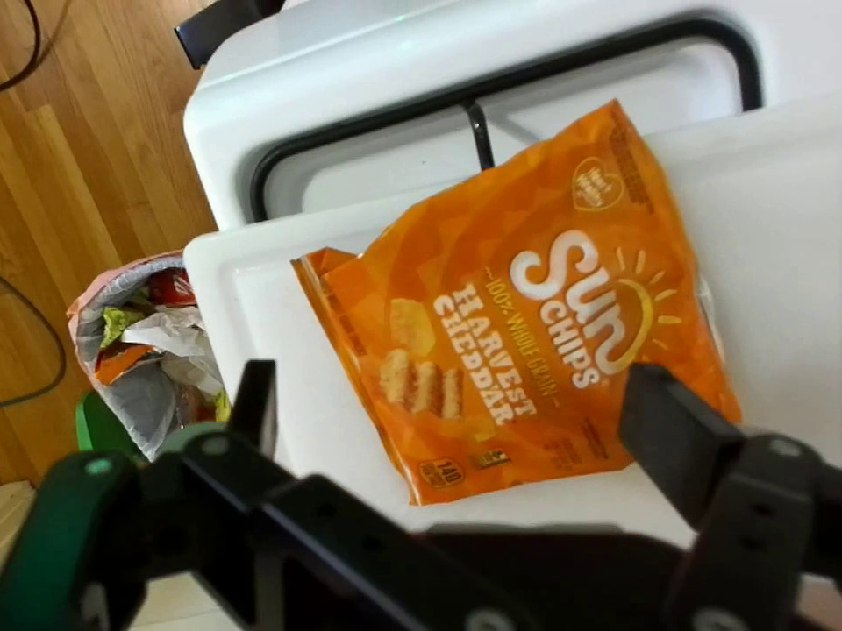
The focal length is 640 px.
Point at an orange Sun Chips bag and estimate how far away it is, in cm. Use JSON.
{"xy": [517, 290], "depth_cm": 25.7}
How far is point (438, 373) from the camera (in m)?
0.269
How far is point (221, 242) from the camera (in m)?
0.293
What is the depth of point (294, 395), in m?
0.315
